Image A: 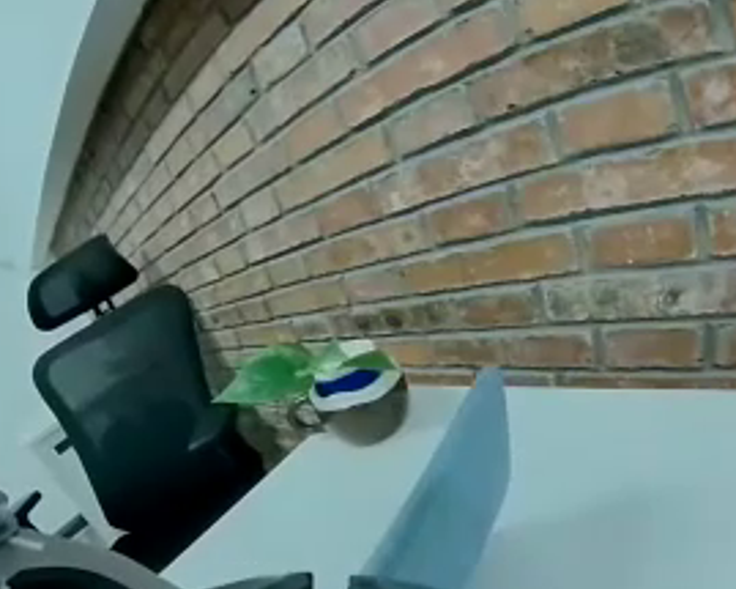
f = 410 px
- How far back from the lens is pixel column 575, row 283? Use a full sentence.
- The camera is separated from pixel column 575, row 283 by 0.445 m.
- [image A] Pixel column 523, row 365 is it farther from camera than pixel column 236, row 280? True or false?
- false
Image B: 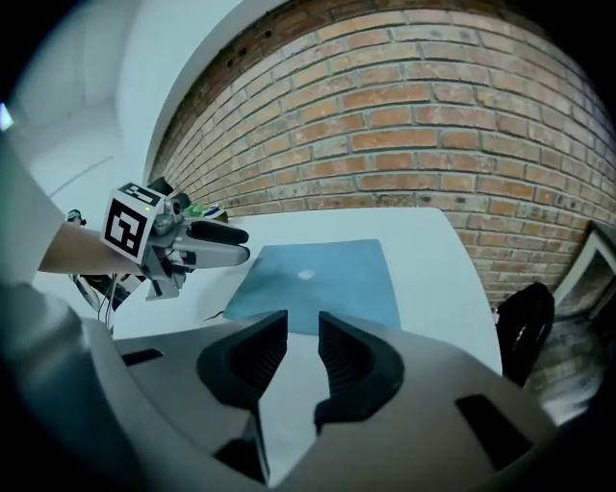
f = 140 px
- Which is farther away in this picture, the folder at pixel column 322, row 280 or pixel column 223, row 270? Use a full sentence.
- Comparing the folder at pixel column 322, row 280 with pixel column 223, row 270, the object at greater depth is pixel column 223, row 270.
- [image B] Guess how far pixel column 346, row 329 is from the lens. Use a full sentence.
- Pixel column 346, row 329 lies at roughly 0.080 m from the camera.
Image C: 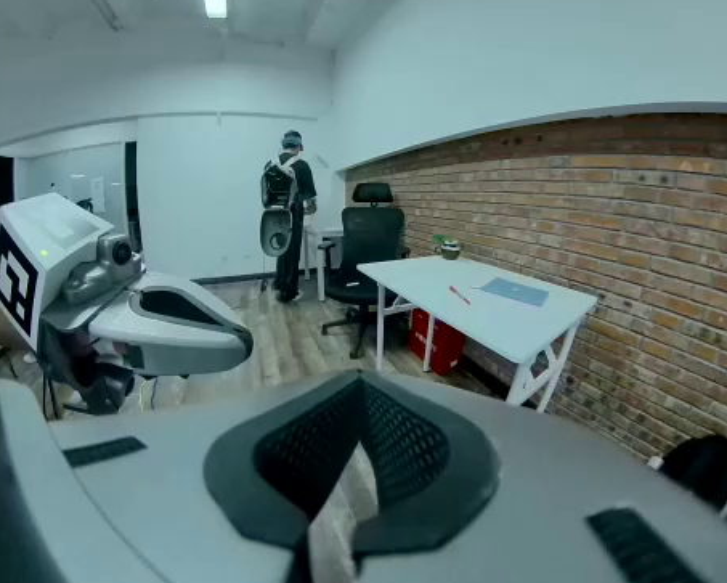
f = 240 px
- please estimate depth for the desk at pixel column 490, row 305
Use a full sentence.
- The desk at pixel column 490, row 305 lies at roughly 0.695 m from the camera.
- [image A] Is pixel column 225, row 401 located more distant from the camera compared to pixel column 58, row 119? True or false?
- false
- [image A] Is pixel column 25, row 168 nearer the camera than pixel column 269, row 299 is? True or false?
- false
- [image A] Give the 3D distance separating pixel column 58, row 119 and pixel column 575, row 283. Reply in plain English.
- Straight-line distance, pixel column 58, row 119 to pixel column 575, row 283: 1.071 m.
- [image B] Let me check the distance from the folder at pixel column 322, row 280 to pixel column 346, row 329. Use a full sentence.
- The real-world distance between the folder at pixel column 322, row 280 and pixel column 346, row 329 is approximately 0.114 m.
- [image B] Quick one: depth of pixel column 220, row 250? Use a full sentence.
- Relative to the camera, pixel column 220, row 250 sits at a depth of 0.175 m.
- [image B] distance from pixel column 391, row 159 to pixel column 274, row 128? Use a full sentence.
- Between pixel column 391, row 159 and pixel column 274, row 128, the distance is 0.390 m.
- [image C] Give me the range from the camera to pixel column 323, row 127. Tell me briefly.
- Pixel column 323, row 127 is at a depth of 2.756 m.
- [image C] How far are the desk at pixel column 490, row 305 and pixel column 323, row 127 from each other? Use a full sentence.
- The distance from the desk at pixel column 490, row 305 to pixel column 323, row 127 is 3.165 m.
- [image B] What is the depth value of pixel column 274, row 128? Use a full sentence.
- The range from the camera to pixel column 274, row 128 is 0.421 m.
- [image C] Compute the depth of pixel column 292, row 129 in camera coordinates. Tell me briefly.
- Pixel column 292, row 129 sits 2.612 m from the camera.
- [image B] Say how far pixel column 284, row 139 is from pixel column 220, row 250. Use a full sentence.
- The distance from pixel column 284, row 139 to pixel column 220, row 250 is 0.447 m.
